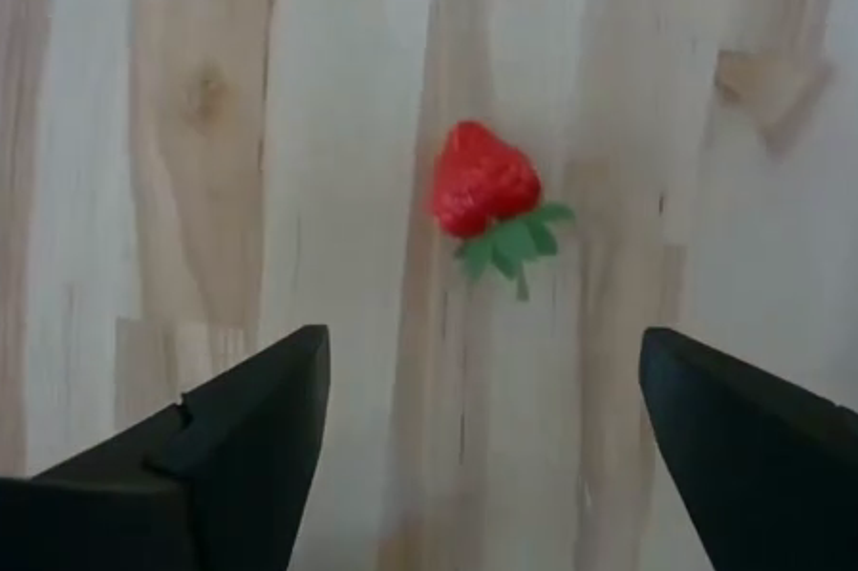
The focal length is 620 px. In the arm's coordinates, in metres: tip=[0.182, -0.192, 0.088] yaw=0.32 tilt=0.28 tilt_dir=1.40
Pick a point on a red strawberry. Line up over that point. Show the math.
Red strawberry: at (482, 182)
Where the gripper would land: (427, 277)
Offset right in the image ~ 0.012 m
Offset up in the image ~ 0.030 m
Image right, in the arm's axes = (cos(yaw), sin(yaw)) = (cos(0.32), sin(0.32)) = (0.949, 0.315)
Image up, in the arm's axes = (-sin(yaw), cos(yaw)) = (-0.315, 0.949)
Move = offset right * image right + offset up * image up = 0.012 * (0.949, 0.315) + 0.030 * (-0.315, 0.949) = (0.002, 0.032) m
Target = tip + move = (0.182, -0.192) + (0.002, 0.032) = (0.184, -0.160) m
Length of the move = sqrt(0.002**2 + 0.032**2) = 0.032 m
Lined up already (within 0.02 m)? 0.032 >= 0.02, so no
